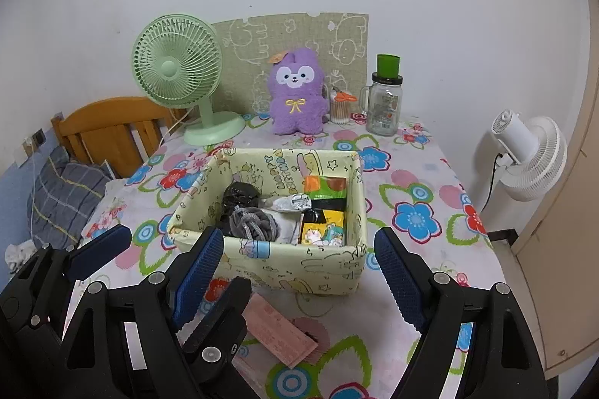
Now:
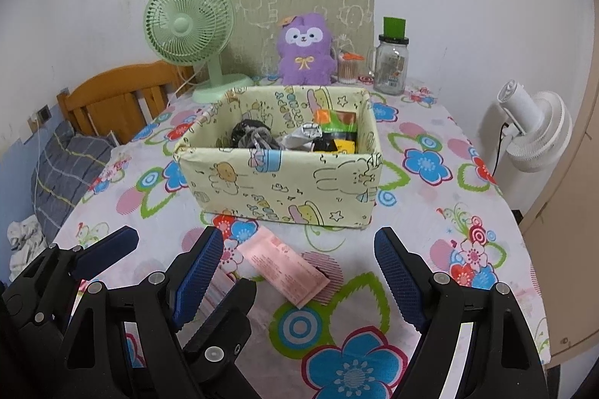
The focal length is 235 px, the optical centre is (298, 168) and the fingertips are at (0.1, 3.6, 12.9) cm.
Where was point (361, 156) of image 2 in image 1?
[346, 249]
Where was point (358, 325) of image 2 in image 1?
[342, 381]
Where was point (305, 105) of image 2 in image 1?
[295, 169]
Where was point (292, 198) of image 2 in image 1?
[282, 276]
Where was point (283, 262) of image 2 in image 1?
[276, 329]
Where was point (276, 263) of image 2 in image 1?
[269, 330]
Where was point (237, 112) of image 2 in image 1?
[228, 173]
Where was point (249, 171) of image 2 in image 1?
[241, 256]
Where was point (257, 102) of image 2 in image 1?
[247, 165]
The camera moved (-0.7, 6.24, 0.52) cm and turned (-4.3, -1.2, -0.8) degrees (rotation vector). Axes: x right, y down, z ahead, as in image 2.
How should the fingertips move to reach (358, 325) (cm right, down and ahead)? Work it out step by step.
In image 1: (342, 381)
Lens distortion: too large to triangulate
Depth by eye ≈ 16.2 cm
Right of the camera ≈ 5.1 cm
Down from the camera ≈ 13.4 cm
From the fingertips = (right, down, depth) − fingertips = (5.1, 13.4, 16.2) − (0.1, 3.6, 12.9) = (5.0, 9.8, 3.3) cm
Would closing now pinch that exact spot? no
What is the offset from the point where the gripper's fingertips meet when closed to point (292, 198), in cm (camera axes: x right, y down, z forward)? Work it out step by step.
In image 1: (282, 276)
Lens distortion: too large to triangulate
Depth by eye ≈ 21.7 cm
Right of the camera = (x − centre x) × depth / focal length = (292 − 298) × 21.7 / 235 = -0.6 cm
Down from the camera = (y − centre y) × depth / focal length = (198 − 168) × 21.7 / 235 = 2.8 cm
From the fingertips = (right, down, depth) − fingertips = (-0.6, 2.8, 21.7) − (0.1, 3.6, 12.9) = (-0.7, -0.8, 8.8) cm
Would closing now pinch that exact spot? no
